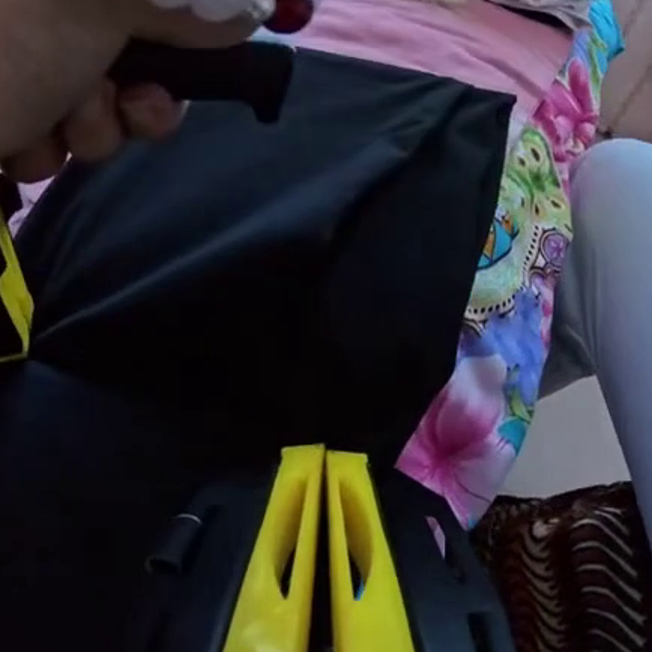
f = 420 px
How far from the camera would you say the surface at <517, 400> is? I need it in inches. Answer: 9.9 inches
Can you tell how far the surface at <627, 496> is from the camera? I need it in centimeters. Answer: 24.9 centimeters
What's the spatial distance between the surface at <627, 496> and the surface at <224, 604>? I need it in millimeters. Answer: 312 millimeters
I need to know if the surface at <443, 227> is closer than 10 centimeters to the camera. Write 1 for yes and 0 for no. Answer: 0
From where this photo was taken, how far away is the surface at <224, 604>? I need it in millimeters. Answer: 64 millimeters
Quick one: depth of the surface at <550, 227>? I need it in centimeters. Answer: 32.4 centimeters
